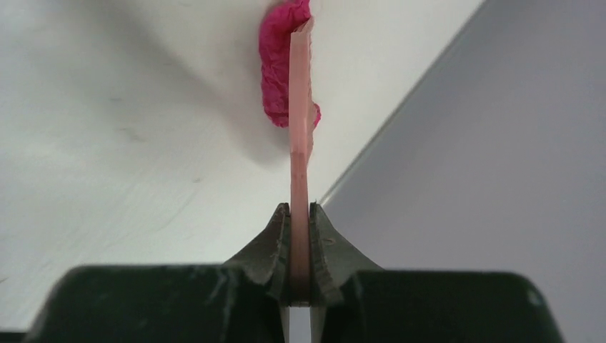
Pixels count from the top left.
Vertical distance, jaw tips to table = 11.9 centimeters
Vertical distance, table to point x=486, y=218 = 12.8 centimeters
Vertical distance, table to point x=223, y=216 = 0.0 centimeters
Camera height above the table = 21.3 centimeters
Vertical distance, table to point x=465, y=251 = 13.2 centimeters
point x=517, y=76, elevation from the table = 6.6 centimeters
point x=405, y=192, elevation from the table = 4.6 centimeters
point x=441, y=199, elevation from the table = 8.2 centimeters
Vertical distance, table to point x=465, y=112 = 4.5 centimeters
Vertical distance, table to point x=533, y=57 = 6.7 centimeters
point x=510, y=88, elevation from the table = 6.8 centimeters
